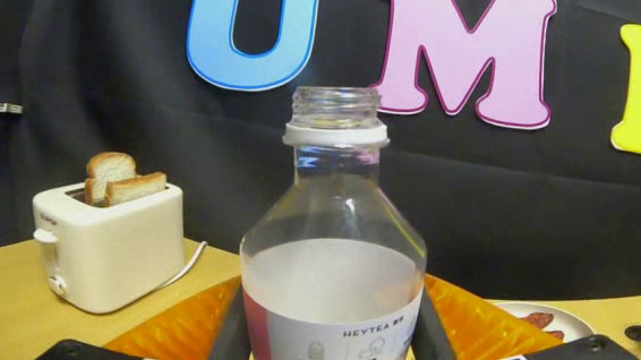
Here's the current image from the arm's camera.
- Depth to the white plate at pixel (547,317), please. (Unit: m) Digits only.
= 0.410
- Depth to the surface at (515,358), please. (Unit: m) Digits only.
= 0.075
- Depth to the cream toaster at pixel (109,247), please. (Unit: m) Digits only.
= 0.381
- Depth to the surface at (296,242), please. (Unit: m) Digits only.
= 0.105
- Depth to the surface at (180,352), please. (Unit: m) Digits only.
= 0.092
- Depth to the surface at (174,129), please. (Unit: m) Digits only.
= 0.746
